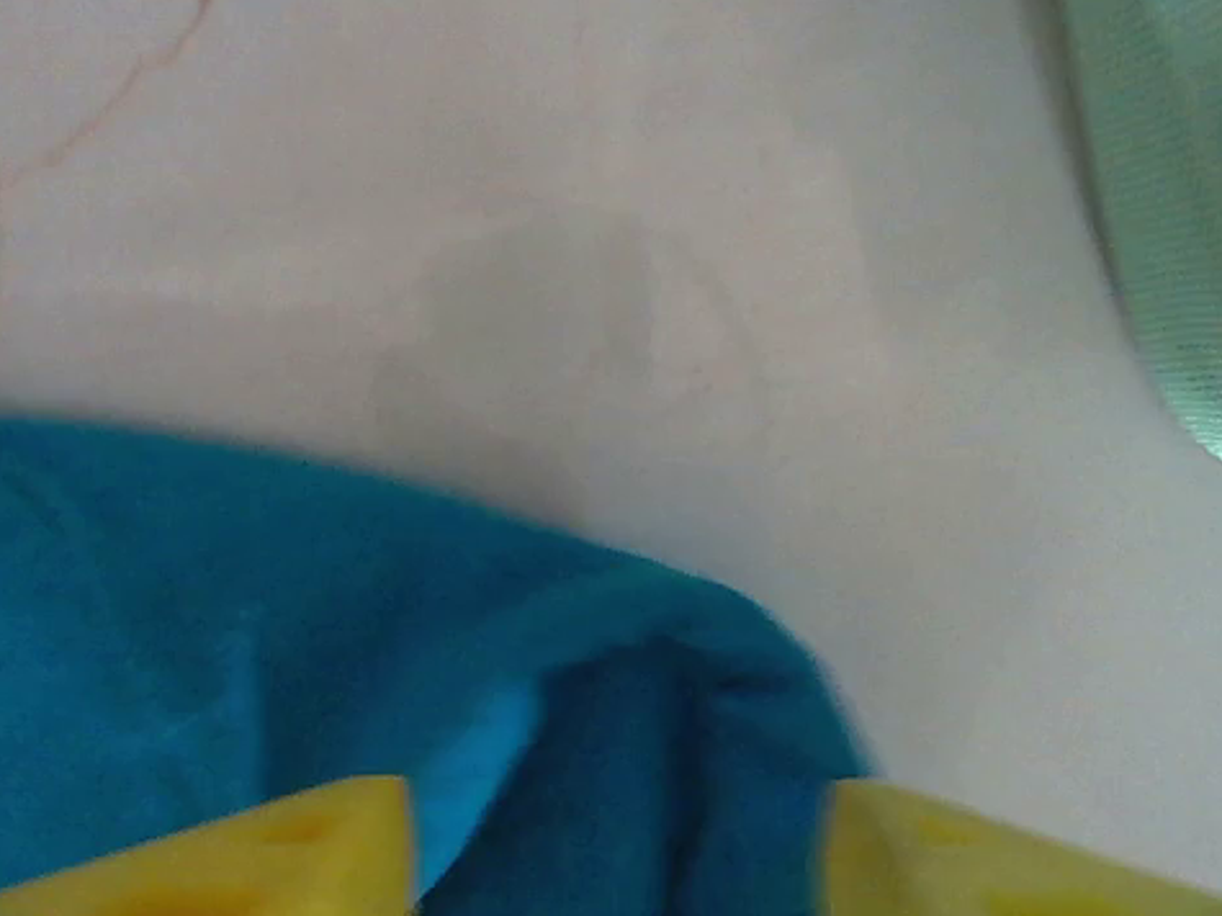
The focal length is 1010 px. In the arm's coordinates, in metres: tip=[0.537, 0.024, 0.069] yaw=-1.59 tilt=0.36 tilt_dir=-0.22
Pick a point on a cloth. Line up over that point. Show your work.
Cloth: at (81, 644)
Where the gripper would land: (597, 704)
Error right in the image ≈ -0.064 m
Error up in the image ≈ 0.007 m
Image right, in the arm's axes = (cos(yaw), sin(yaw)) = (cos(-1.59), sin(-1.59)) = (-0.019, -1.000)
Image up, in the arm's axes = (-sin(yaw), cos(yaw)) = (1.000, -0.019)
Move = error right × image right + error up × image up = -0.064 × (-0.019, -1.000) + 0.007 × (1.000, -0.019) = (0.008, 0.064) m
New position = tip + move = (0.537, 0.024) + (0.008, 0.064) = (0.545, 0.088) m
Length of the move = √(0.008² + 0.064²) = 0.064 m
Already lined up (within 0.02 m)? 0.064 ≥ 0.02, so no
